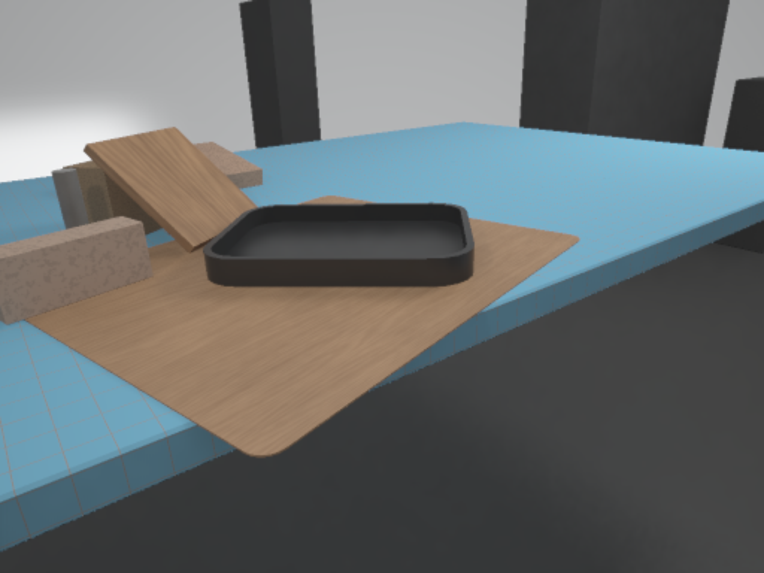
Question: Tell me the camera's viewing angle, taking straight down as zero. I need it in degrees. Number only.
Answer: 67

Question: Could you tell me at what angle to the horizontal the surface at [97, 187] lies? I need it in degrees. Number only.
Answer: 90

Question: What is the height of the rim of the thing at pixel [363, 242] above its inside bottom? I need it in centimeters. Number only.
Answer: 2

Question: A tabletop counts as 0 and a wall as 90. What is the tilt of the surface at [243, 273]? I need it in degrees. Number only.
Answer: 90

